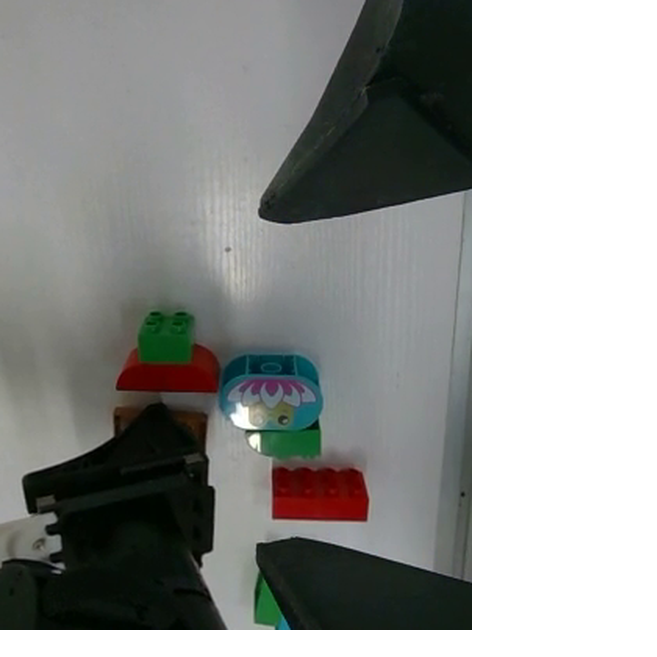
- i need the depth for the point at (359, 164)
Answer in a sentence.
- The point at (359, 164) has a depth from the camera of 10.8 cm.
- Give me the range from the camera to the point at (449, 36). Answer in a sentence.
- The photo places the point at (449, 36) at a depth of 6.6 cm.
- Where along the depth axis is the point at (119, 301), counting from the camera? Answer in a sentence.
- The estimated depth of the point at (119, 301) from the camera is 38.8 cm.
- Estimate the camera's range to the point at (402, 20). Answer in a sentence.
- The range from the camera to the point at (402, 20) is 6.9 cm.
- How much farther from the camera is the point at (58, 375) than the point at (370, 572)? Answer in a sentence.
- The depth gap between the point at (370, 572) and the farther point at (58, 375) is 28.2 cm.
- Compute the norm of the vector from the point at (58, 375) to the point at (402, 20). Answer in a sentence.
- The direct distance between the point at (58, 375) and the point at (402, 20) works out to 37.4 cm.
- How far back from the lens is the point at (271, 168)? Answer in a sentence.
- The camera is separated from the point at (271, 168) by 35.7 cm.
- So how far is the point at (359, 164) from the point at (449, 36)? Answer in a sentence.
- The straight-line distance between the point at (359, 164) and the point at (449, 36) is 4.1 cm.
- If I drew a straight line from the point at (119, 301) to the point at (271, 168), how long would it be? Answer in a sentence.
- The point at (119, 301) and the point at (271, 168) are 12.3 cm apart.
